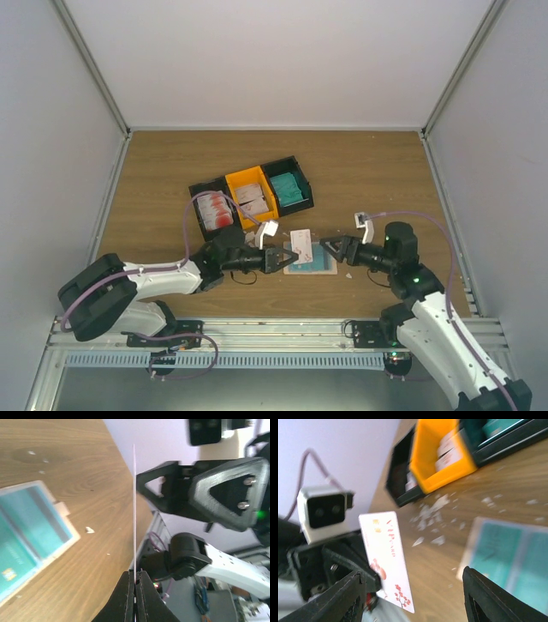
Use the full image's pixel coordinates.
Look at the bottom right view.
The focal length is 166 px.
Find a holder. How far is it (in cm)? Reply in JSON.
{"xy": [470, 546], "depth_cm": 26.7}
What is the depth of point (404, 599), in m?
0.141
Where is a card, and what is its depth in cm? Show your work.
Pixel: (386, 558)
Endpoints: (376, 513), (394, 603)
Apparent size = sqrt((394 - 376)^2 + (603 - 513)^2) = 92 px
Physical size: about 8.5 cm
Distance from the camera = focal length * physical size / apparent size = 166 * 8.5 / 92 = 15.3 cm
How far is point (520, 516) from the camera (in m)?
0.219
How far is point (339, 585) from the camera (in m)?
0.072
